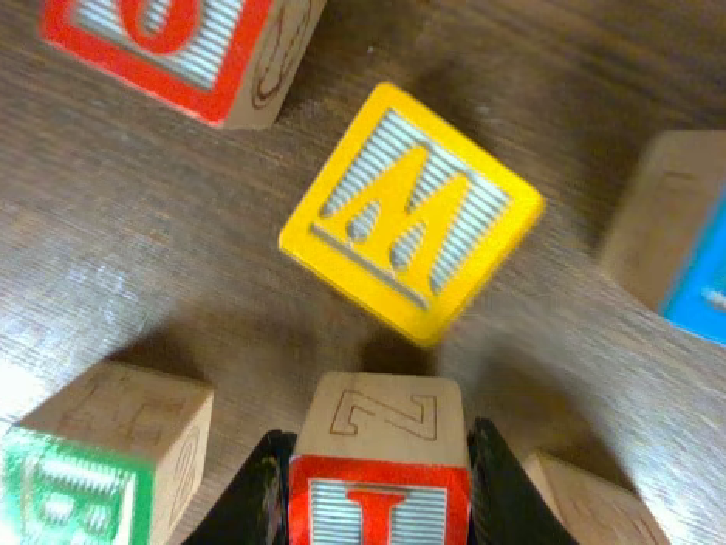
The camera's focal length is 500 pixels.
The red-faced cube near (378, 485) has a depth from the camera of 7.5cm.
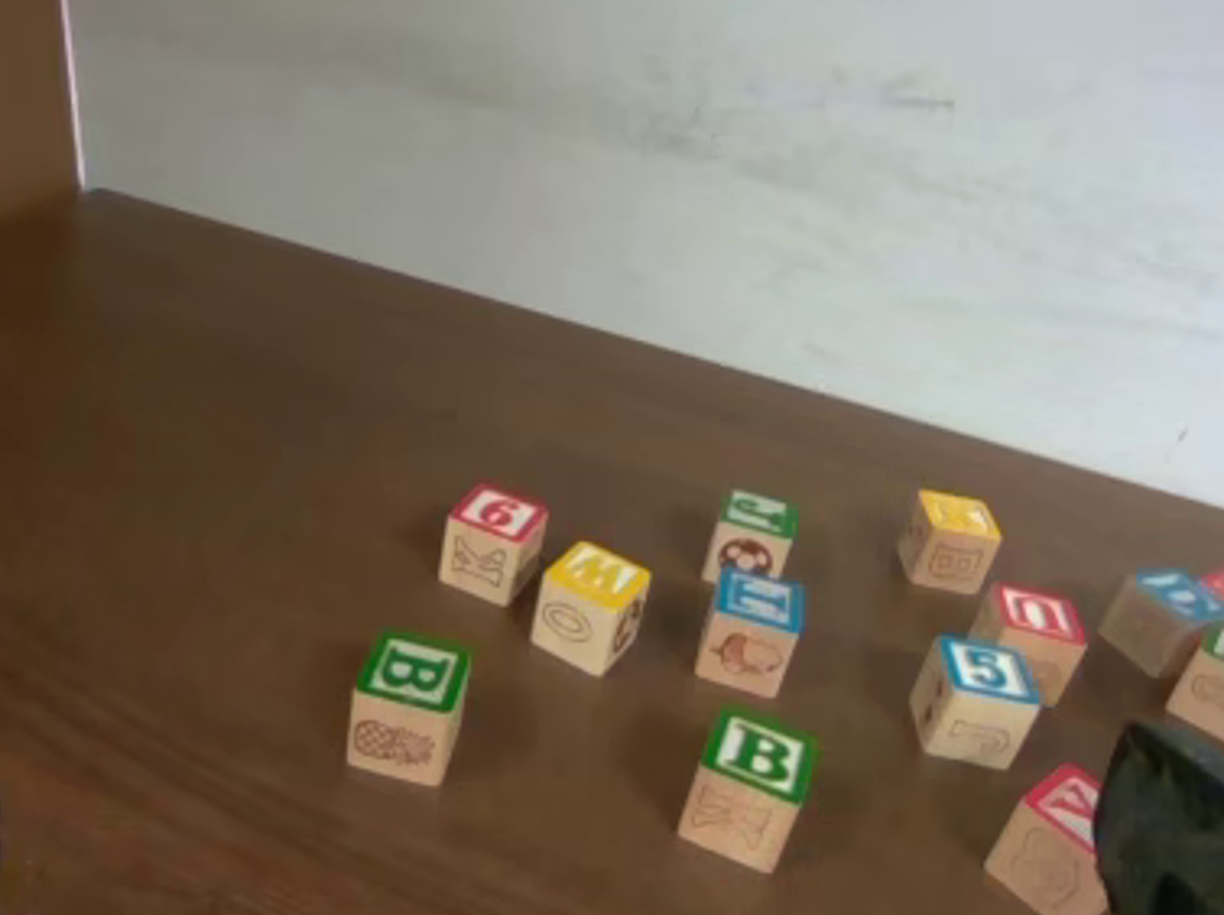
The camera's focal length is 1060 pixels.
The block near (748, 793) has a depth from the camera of 29.8cm.
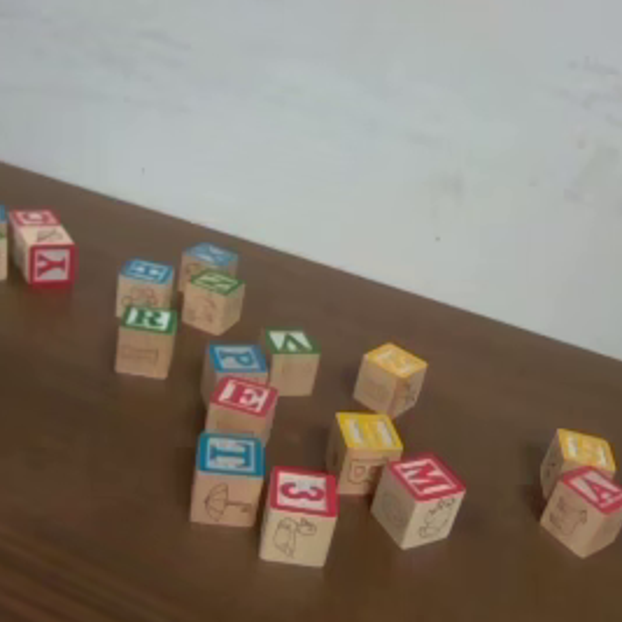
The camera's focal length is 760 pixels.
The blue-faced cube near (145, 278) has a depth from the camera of 48.6cm.
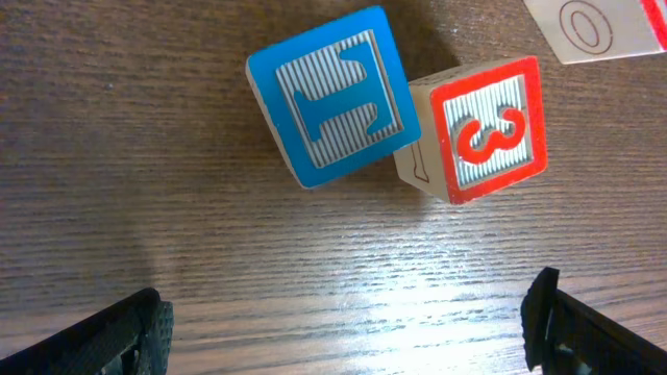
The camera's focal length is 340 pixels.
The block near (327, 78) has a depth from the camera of 7.0cm.
